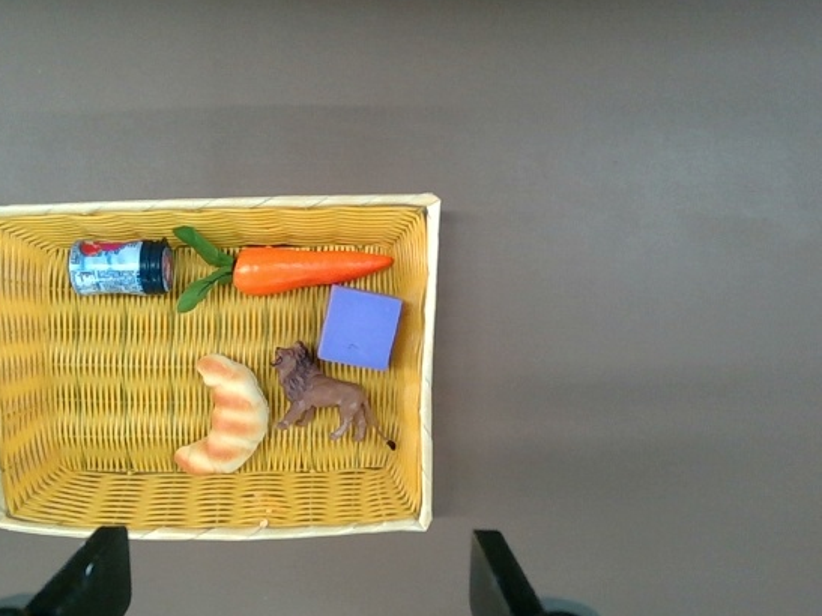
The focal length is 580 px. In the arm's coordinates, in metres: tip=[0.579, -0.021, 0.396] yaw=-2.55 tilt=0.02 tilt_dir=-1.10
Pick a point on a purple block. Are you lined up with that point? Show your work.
Purple block: at (359, 329)
Going straight down, the gripper lands at: (328, 354)
Offset right in the picture: about 0.028 m
Offset up in the picture: about 0.029 m
Picture right, in the arm's axes = (cos(yaw), sin(yaw)) = (cos(-2.55), sin(-2.55)) = (-0.830, -0.558)
Picture up, in the arm's axes = (-sin(yaw), cos(yaw)) = (0.558, -0.830)
Move = offset right * picture right + offset up * picture up = 0.028 * (-0.830, -0.558) + 0.029 * (0.558, -0.830) = (-0.007, -0.040) m
Goal = tip + move = (0.579, -0.021) + (-0.007, -0.040) = (0.572, -0.061) m
Length of the move = sqrt((-0.007)^2 + (-0.040)^2) = 0.041 m
Lined up (within 0.02 m)? 0.041 >= 0.02, so no
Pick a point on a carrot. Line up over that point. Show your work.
Carrot: at (262, 269)
Going straight down, the gripper lands at: (328, 354)
Offset right in the picture: about -0.057 m
Offset up in the picture: about 0.080 m
Picture right, in the arm's axes = (cos(yaw), sin(yaw)) = (cos(-2.55), sin(-2.55)) = (-0.830, -0.558)
Picture up, in the arm's axes = (-sin(yaw), cos(yaw)) = (0.558, -0.830)
Move = offset right * picture right + offset up * picture up = -0.057 * (-0.830, -0.558) + 0.080 * (0.558, -0.830) = (0.092, -0.035) m
Goal = tip + move = (0.579, -0.021) + (0.092, -0.035) = (0.671, -0.056) m
Length of the move = sqrt(0.092^2 + (-0.035)^2) = 0.098 m
Lined up to begin with (within 0.02 m)? 0.098 >= 0.02, so no
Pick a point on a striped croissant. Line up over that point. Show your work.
Striped croissant: at (239, 418)
Going straight down, the gripper lands at: (328, 354)
Offset right in the picture: about -0.080 m
Offset up in the picture: about -0.052 m
Picture right, in the arm's axes = (cos(yaw), sin(yaw)) = (cos(-2.55), sin(-2.55)) = (-0.830, -0.558)
Picture up, in the arm's axes = (-sin(yaw), cos(yaw)) = (0.558, -0.830)
Move = offset right * picture right + offset up * picture up = -0.080 * (-0.830, -0.558) + (-0.052) * (0.558, -0.830) = (0.037, 0.088) m
Goal = tip + move = (0.579, -0.021) + (0.037, 0.088) = (0.616, 0.067) m
Length of the move = sqrt(0.037^2 + 0.088^2) = 0.095 m
Lined up to begin with (within 0.02 m)? 0.095 >= 0.02, so no
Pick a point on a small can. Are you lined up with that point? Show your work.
Small can: at (102, 268)
Going straight down, the gripper lands at: (328, 354)
Offset right in the picture: about -0.190 m
Offset up in the picture: about 0.083 m
Picture right, in the arm's axes = (cos(yaw), sin(yaw)) = (cos(-2.55), sin(-2.55)) = (-0.830, -0.558)
Picture up, in the arm's axes = (-sin(yaw), cos(yaw)) = (0.558, -0.830)
Move = offset right * picture right + offset up * picture up = -0.190 * (-0.830, -0.558) + 0.083 * (0.558, -0.830) = (0.204, 0.037) m
Goal = tip + move = (0.579, -0.021) + (0.204, 0.037) = (0.783, 0.016) m
Length of the move = sqrt(0.204^2 + 0.037^2) = 0.207 m
Lined up (within 0.02 m)? 0.207 >= 0.02, so no
